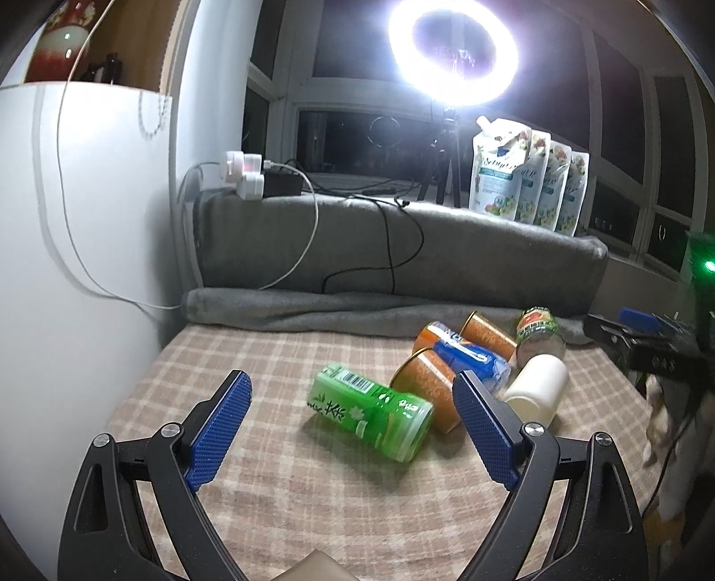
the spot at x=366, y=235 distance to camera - 40.8 cm
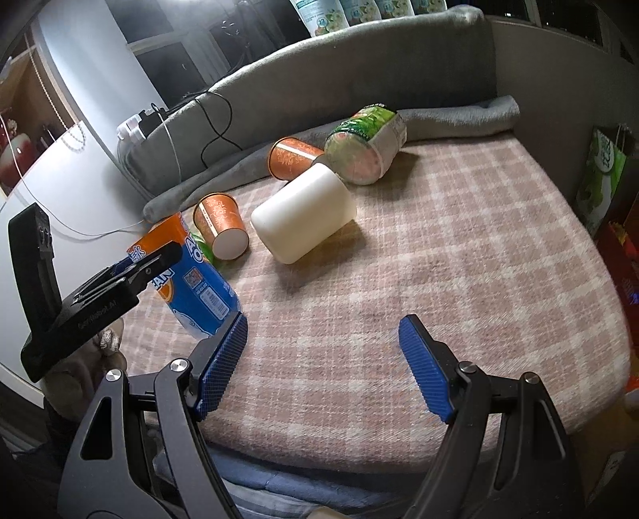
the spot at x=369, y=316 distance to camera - 20.0 cm
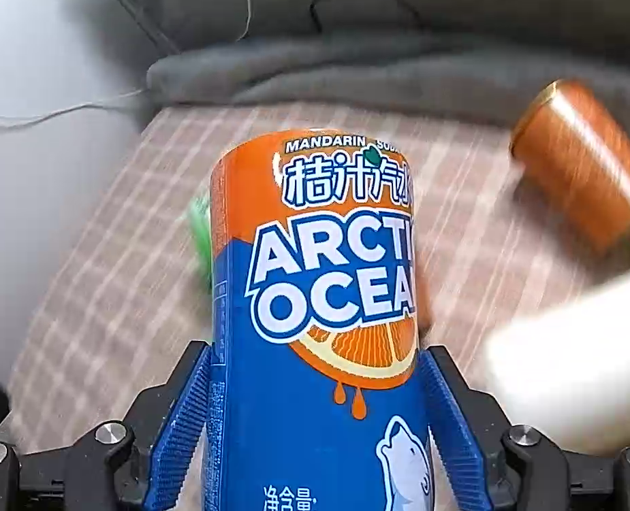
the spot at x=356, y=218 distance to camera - 9.4 cm
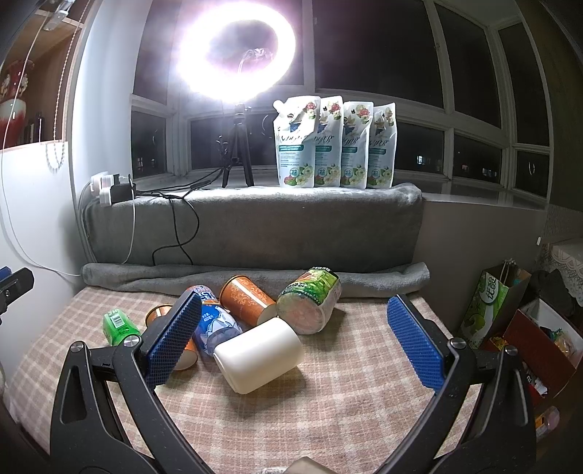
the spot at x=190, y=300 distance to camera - 9.9 cm
